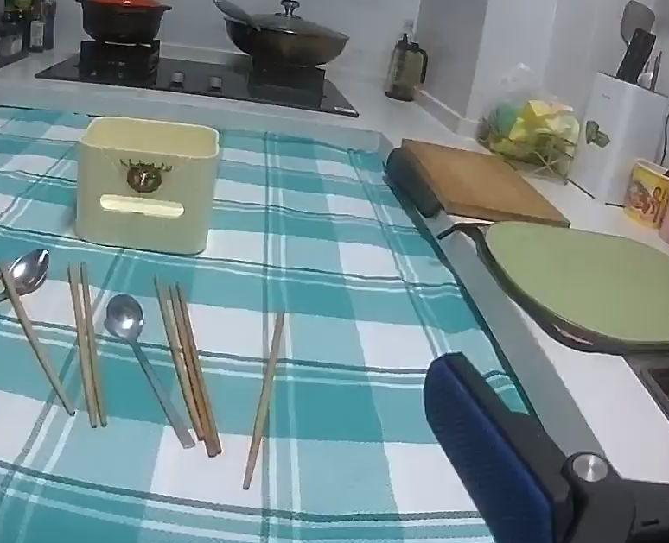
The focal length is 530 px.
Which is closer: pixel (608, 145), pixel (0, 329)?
pixel (0, 329)
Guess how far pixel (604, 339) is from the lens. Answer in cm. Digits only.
48.8
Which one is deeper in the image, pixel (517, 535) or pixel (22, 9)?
pixel (22, 9)
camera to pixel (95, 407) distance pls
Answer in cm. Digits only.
36.9
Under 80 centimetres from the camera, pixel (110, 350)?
yes
